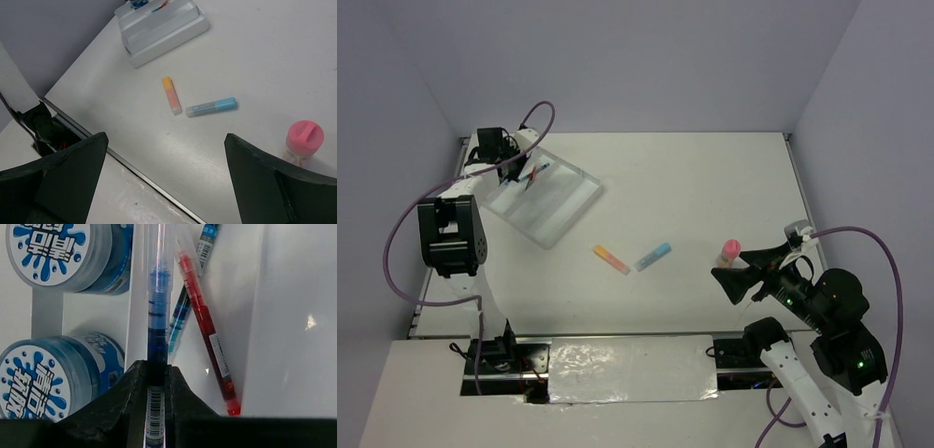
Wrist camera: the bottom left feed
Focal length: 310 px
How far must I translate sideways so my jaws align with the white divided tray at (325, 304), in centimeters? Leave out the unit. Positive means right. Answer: 10.4
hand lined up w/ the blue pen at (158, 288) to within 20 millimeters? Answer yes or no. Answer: No.
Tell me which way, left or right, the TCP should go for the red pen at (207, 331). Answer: right
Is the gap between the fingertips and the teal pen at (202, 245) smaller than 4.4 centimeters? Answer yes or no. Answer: No.
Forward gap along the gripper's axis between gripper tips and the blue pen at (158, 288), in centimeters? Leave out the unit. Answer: 1.9
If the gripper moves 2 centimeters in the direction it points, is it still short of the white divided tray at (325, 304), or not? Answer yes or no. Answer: Yes.
